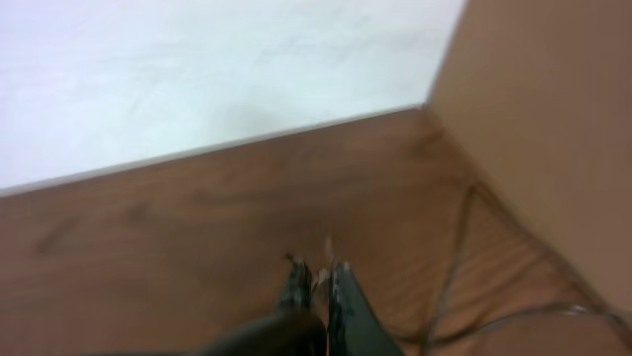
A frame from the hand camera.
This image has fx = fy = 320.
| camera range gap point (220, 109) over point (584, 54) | 4.1 in |
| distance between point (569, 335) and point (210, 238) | 15.7 in |
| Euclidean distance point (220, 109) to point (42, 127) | 7.4 in |
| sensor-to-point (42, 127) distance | 13.3 in |
